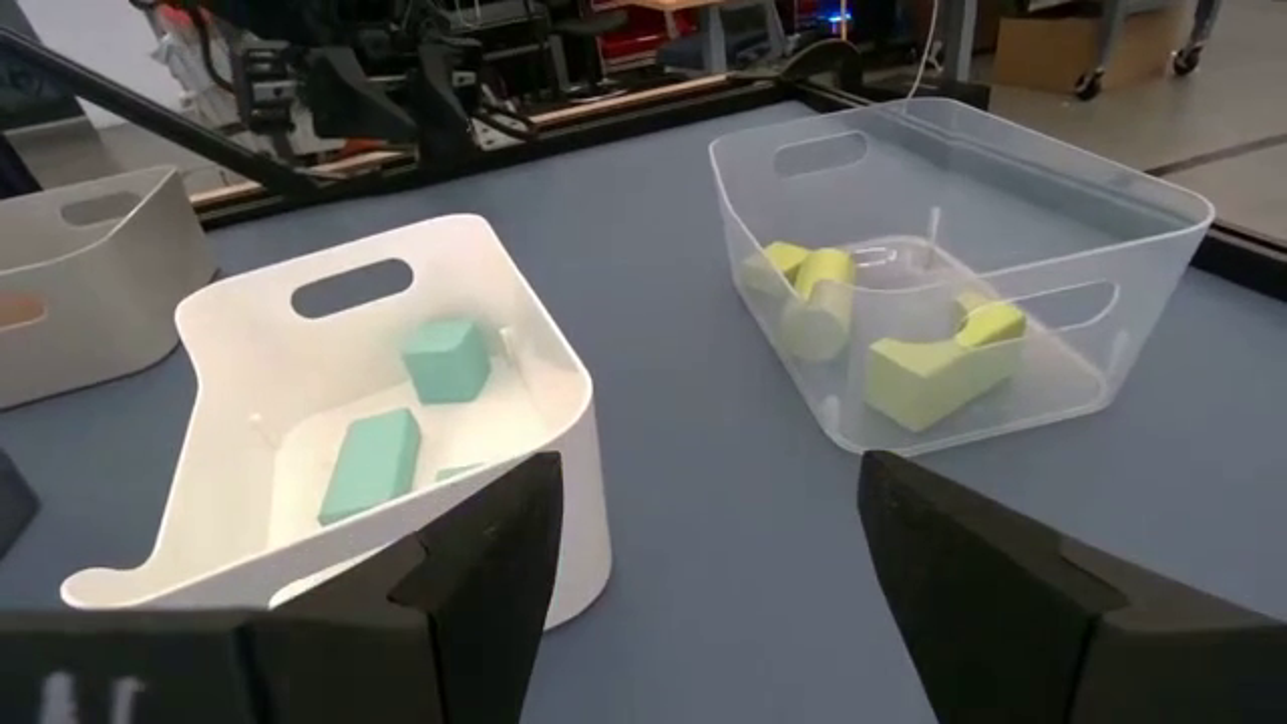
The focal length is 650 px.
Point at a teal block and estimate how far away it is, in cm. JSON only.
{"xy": [373, 475], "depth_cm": 25.7}
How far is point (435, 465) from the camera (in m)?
0.29
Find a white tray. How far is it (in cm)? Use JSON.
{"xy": [296, 373], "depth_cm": 31.4}
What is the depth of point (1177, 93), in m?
2.65
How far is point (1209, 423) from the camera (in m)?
0.25
